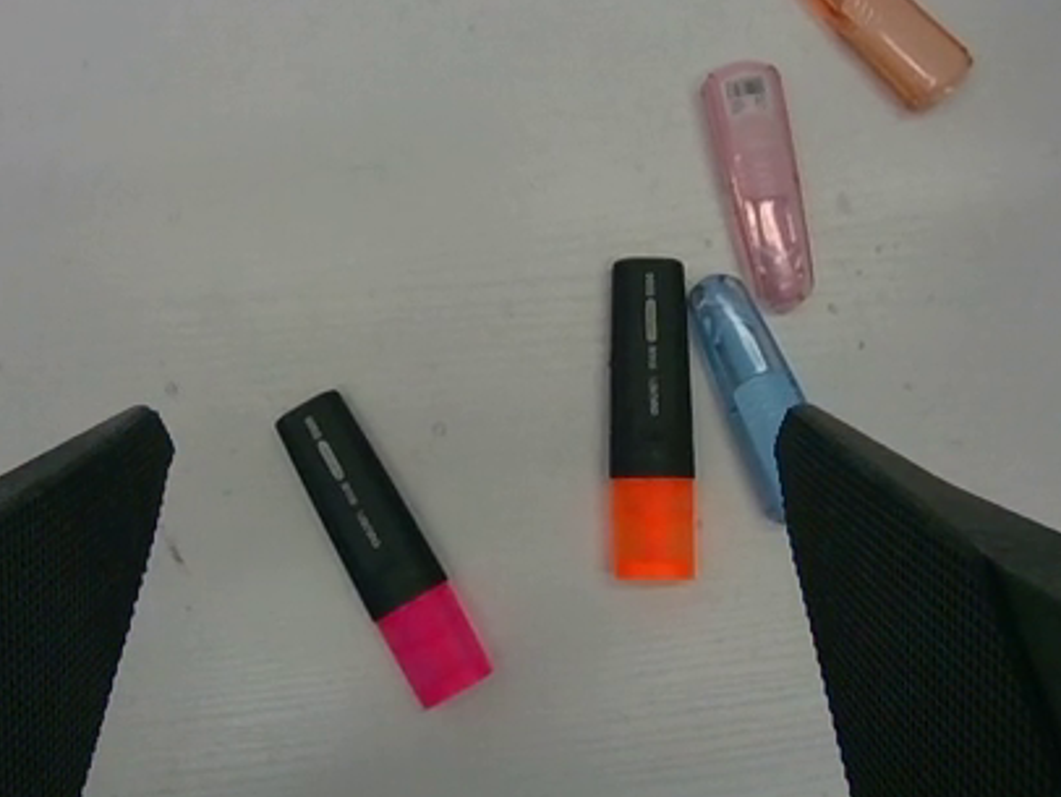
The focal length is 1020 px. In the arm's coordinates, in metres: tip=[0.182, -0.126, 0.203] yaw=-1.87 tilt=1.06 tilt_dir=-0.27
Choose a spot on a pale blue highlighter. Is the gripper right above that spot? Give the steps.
Pale blue highlighter: pixel (743, 354)
Going straight down, the gripper lands at: (506, 516)
Offset right in the picture ≈ 0.077 m
Offset up in the picture ≈ 0.052 m
Picture right, in the arm's axes = (cos(yaw), sin(yaw)) = (cos(-1.87), sin(-1.87)) = (-0.295, -0.956)
Picture up, in the arm's axes = (-sin(yaw), cos(yaw)) = (0.956, -0.295)
Move = offset right × picture right + offset up × picture up = 0.077 × (-0.295, -0.956) + 0.052 × (0.956, -0.295) = (0.027, -0.089) m
Goal = tip + move = (0.182, -0.126) + (0.027, -0.089) = (0.209, -0.215) m
Length of the move = √(0.027² + (-0.089)²) = 0.093 m
Lined up (within 0.02 m)? 0.093 ≥ 0.02, so no
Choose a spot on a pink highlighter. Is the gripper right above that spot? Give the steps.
Pink highlighter: pixel (388, 550)
Going straight down, the gripper lands at: (506, 516)
Offset right in the picture ≈ -0.036 m
Offset up in the picture ≈ -0.011 m
Picture right, in the arm's axes = (cos(yaw), sin(yaw)) = (cos(-1.87), sin(-1.87)) = (-0.295, -0.956)
Picture up, in the arm's axes = (-sin(yaw), cos(yaw)) = (0.956, -0.295)
Move = offset right × picture right + offset up × picture up = -0.036 × (-0.295, -0.956) + (-0.011) × (0.956, -0.295) = (0.000, 0.038) m
Goal = tip + move = (0.182, -0.126) + (0.000, 0.038) = (0.182, -0.088) m
Length of the move = √(0.000² + 0.038²) = 0.038 m
Lined up (within 0.02 m)? 0.038 ≥ 0.02, so no
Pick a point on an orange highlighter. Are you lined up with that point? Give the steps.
Orange highlighter: pixel (652, 422)
Going straight down, the gripper lands at: (506, 516)
Offset right in the picture ≈ 0.047 m
Offset up in the picture ≈ 0.029 m
Picture right, in the arm's axes = (cos(yaw), sin(yaw)) = (cos(-1.87), sin(-1.87)) = (-0.295, -0.956)
Picture up, in the arm's axes = (-sin(yaw), cos(yaw)) = (0.956, -0.295)
Move = offset right × picture right + offset up × picture up = 0.047 × (-0.295, -0.956) + 0.029 × (0.956, -0.295) = (0.014, -0.053) m
Goal = tip + move = (0.182, -0.126) + (0.014, -0.053) = (0.196, -0.179) m
Length of the move = √(0.014² + (-0.053)²) = 0.055 m
Lined up (within 0.02 m)? 0.055 ≥ 0.02, so no
